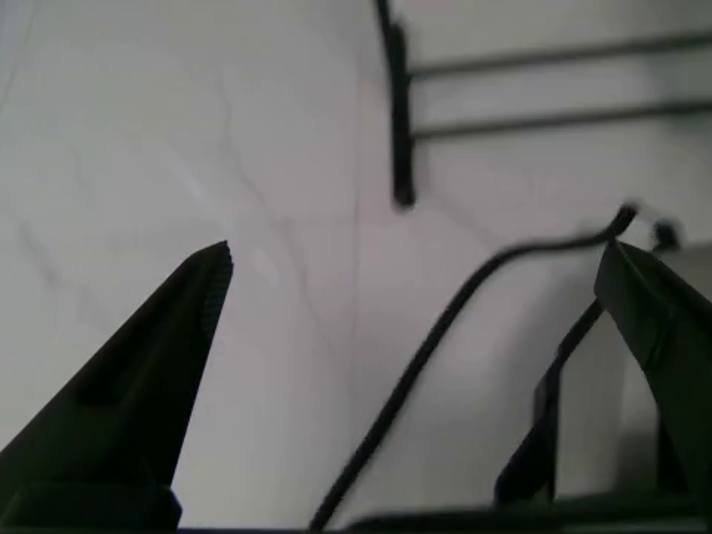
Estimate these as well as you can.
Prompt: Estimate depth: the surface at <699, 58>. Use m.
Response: 0.822 m

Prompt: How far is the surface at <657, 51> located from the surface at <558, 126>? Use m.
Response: 0.243 m

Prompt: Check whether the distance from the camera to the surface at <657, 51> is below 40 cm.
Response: no

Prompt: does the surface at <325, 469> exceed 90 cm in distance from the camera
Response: no

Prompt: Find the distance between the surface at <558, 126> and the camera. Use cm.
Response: 81.9 cm

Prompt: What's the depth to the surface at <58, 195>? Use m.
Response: 0.934 m

